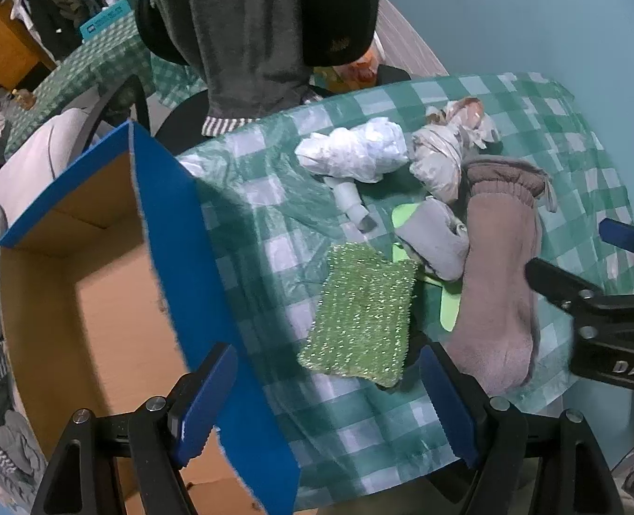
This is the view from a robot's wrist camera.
Length of the straight line joining the surface at column 203, row 492 and the surface at column 149, row 68 (inches)?

60.7 inches

Which is at a greater distance from the camera, the surface at column 309, row 90 or the surface at column 531, row 217?

The surface at column 309, row 90

Give the depth of the surface at column 264, row 76 relative to the camera. In inches, please.

18.4 inches

